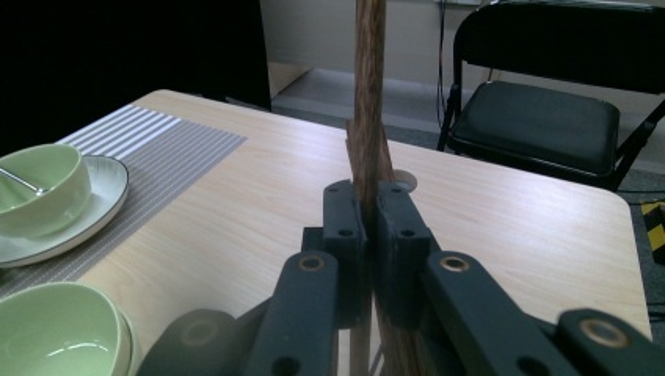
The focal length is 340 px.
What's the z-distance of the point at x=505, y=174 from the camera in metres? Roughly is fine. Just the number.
0.43
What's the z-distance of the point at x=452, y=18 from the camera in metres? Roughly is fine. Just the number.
1.30
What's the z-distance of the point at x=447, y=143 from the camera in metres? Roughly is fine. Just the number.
0.96
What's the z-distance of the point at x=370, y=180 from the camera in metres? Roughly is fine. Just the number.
0.09
